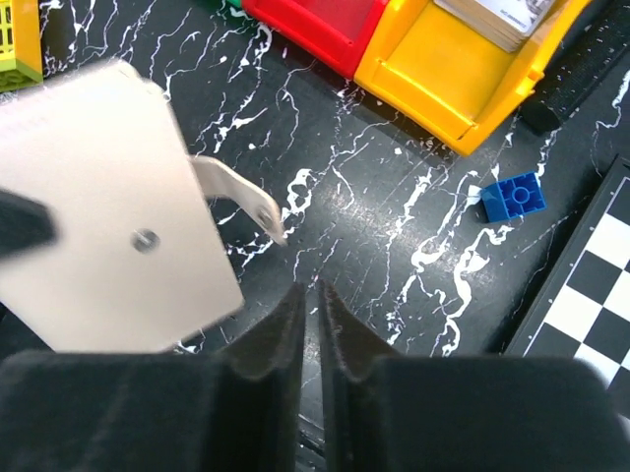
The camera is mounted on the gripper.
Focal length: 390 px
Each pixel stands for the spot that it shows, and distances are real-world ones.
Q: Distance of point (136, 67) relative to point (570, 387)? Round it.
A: 43 cm
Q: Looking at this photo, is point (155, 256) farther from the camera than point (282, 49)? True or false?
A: false
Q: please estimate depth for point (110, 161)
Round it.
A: 13 cm
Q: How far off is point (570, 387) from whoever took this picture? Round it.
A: 3 cm
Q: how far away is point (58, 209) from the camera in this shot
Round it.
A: 12 cm
